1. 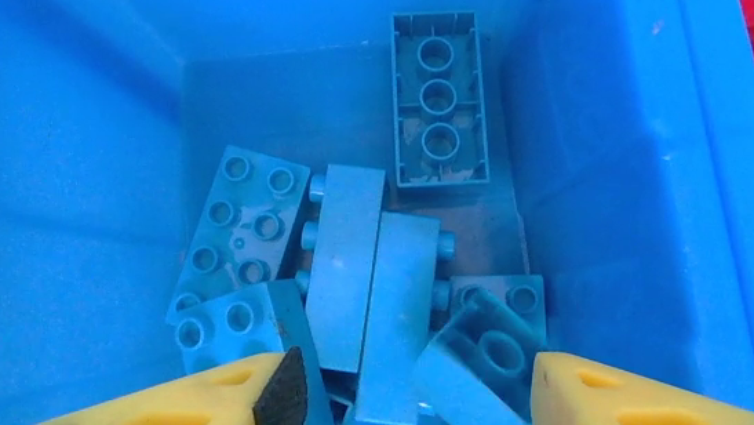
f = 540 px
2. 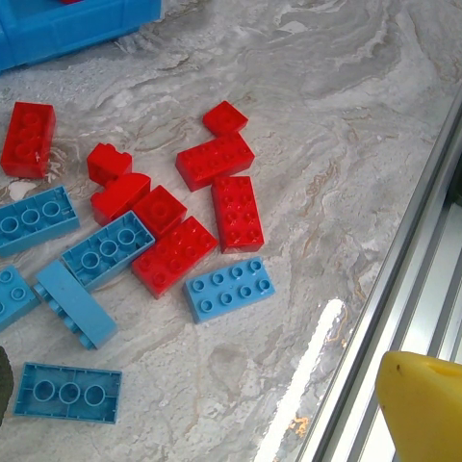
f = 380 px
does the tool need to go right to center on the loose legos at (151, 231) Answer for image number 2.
No
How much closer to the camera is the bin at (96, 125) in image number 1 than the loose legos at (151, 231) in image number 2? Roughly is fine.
135 mm
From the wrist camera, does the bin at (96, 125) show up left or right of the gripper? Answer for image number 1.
Left
